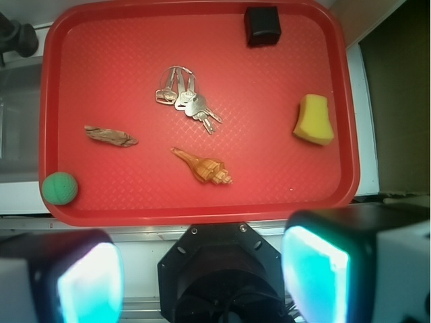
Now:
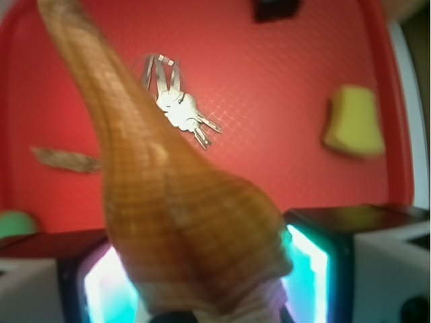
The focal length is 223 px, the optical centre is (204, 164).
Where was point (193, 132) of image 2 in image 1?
[202, 121]
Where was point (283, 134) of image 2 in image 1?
[265, 127]
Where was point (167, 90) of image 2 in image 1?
[185, 91]
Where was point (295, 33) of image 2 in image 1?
[276, 56]
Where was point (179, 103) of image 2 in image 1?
[193, 100]
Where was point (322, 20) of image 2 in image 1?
[296, 47]
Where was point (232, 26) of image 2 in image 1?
[232, 49]
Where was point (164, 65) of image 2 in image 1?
[183, 73]
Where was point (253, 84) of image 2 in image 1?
[245, 90]
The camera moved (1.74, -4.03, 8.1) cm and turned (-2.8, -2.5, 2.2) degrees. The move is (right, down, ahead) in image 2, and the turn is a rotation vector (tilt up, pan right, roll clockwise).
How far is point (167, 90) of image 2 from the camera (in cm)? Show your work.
In image 1: (185, 91)
Lens distortion: small
Corrected for the turn = (185, 91) rotated by (2.8, 2.5, -2.2) degrees = (191, 80)
Shift in x = 191 - 167 = 24 px
Pixels from centre = 191 - 204 = -13 px
Depth = (focal length × move right - pixels from centre × move ahead) / shift = (223 × 1.74 - (-13) × 8.1) / 24 = (388.02 - (-105.3)) / 24 = 493.32 / 24 = 20.6 cm
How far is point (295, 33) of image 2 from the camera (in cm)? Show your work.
In image 1: (276, 56)
Lens distortion: too large to triangulate
Depth ≈ 21.4 cm
